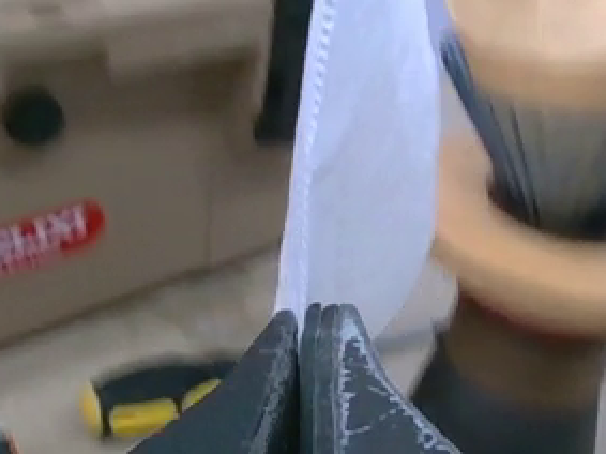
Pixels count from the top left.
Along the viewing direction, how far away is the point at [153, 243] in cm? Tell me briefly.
Depth: 47.2 cm.
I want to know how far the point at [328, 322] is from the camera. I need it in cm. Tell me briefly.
Around 13.2 cm.
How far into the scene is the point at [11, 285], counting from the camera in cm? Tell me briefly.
It's about 42.6 cm away.
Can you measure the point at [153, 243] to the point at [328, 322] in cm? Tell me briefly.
approx 34.9 cm
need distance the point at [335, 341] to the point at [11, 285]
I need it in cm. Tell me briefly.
Just about 33.2 cm.
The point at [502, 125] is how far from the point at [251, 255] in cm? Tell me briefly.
Estimated: 25.9 cm.
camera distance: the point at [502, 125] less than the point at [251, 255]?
Yes.
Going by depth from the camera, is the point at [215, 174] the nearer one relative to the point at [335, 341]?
No.
